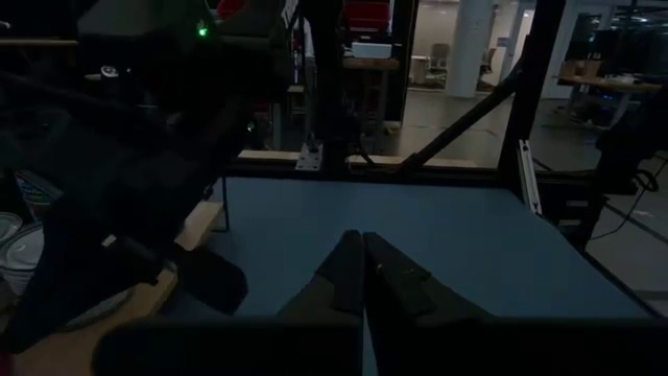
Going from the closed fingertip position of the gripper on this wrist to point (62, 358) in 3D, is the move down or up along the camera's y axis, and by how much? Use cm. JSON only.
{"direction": "down", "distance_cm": 10.2}

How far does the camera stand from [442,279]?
421 millimetres

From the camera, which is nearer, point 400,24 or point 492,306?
point 492,306

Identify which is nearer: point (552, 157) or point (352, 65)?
point (352, 65)

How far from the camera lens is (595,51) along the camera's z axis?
14.012 ft

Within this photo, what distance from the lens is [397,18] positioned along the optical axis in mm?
3471

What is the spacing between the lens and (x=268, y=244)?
0.470 m

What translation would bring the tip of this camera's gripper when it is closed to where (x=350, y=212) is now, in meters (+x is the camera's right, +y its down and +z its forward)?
(0.013, 0.017, 0.461)

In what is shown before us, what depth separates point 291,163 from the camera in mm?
737

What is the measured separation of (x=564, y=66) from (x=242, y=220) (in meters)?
5.368

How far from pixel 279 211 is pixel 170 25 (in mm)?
399

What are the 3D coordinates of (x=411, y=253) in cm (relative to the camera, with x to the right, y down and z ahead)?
(10.5, 8.6, 47.1)

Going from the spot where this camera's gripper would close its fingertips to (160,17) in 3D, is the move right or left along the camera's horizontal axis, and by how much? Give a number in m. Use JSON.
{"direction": "left", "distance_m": 0.104}

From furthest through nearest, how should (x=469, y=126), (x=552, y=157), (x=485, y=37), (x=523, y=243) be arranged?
(x=485, y=37) > (x=552, y=157) > (x=469, y=126) > (x=523, y=243)

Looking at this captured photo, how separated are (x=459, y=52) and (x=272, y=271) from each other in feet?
15.452

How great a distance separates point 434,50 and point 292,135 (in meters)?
2.548

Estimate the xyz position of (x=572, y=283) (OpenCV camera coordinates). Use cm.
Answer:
(29.9, 11.7, 42.5)

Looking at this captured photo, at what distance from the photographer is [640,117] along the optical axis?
26.29 inches

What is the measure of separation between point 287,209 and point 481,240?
311mm

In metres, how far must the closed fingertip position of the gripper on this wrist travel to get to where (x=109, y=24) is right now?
0.174

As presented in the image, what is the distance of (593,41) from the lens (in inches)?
167.46

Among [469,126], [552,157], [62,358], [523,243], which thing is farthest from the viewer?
[552,157]

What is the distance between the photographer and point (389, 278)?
0.242 feet

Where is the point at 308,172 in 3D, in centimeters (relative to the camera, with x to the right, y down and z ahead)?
(-5.8, -3.8, 69.9)

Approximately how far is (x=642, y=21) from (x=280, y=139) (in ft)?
14.640

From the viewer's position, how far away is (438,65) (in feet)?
15.223
